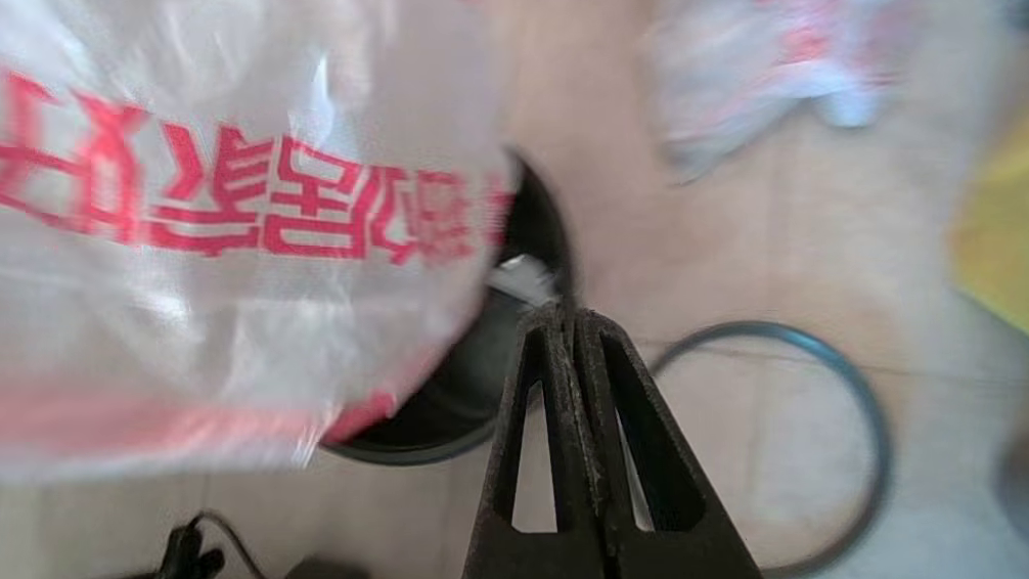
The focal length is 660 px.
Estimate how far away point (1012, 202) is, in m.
0.548
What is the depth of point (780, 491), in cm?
64.4
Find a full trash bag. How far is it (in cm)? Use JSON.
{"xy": [762, 65], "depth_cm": 61.1}
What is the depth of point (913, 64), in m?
0.653
